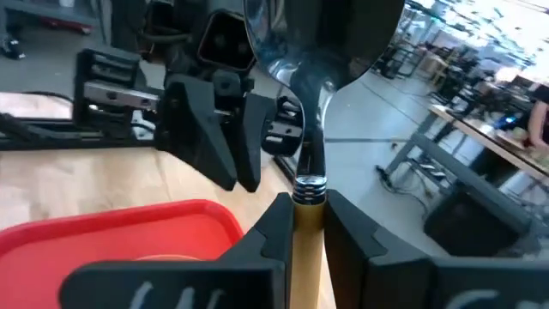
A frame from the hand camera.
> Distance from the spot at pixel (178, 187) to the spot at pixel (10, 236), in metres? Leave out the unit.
0.244
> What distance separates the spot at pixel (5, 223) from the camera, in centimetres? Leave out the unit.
37.2
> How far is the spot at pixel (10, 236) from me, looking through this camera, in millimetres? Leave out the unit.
350
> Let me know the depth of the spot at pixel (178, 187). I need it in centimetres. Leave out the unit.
53.9
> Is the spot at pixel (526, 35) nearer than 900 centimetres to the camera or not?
Yes
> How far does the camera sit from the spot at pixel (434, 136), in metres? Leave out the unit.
2.799
